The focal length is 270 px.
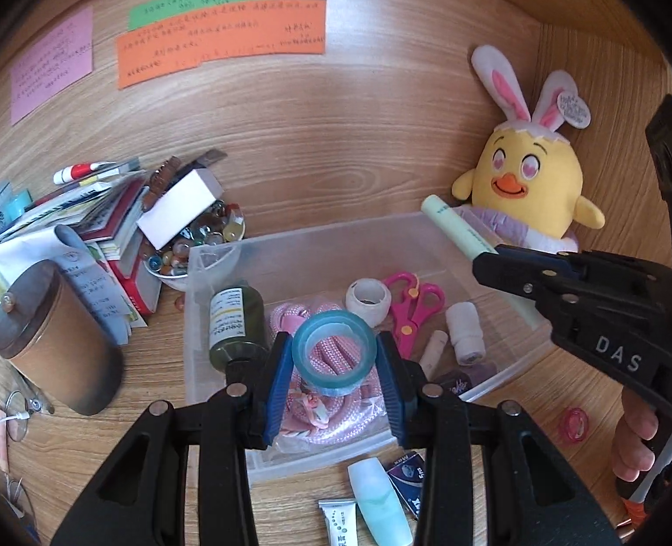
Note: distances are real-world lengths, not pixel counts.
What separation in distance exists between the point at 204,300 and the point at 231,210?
4.30 inches

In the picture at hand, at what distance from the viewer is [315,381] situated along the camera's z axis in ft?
0.355

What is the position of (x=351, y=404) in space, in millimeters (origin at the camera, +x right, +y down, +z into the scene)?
(10, 81, 152)

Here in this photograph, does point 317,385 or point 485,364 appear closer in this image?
point 317,385

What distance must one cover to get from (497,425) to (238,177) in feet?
0.963

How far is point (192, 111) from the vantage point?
0.199 meters

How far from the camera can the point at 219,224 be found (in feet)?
0.771

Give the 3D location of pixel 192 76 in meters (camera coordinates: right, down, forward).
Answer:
(-0.135, -0.185, 0.174)

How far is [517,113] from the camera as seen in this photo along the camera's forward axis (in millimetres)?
233

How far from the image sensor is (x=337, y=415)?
0.145 metres

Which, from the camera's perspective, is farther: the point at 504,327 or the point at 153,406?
the point at 504,327

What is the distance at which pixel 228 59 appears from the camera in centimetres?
17.6

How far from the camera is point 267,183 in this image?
278mm

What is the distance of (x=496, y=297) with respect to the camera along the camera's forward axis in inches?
10.14

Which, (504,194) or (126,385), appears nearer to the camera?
(126,385)

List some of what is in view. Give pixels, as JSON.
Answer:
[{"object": "coiled pink rope", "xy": [336, 402]}, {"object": "clear plastic storage bin", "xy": [427, 228]}]

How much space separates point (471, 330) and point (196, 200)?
248mm

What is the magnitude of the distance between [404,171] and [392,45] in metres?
0.161
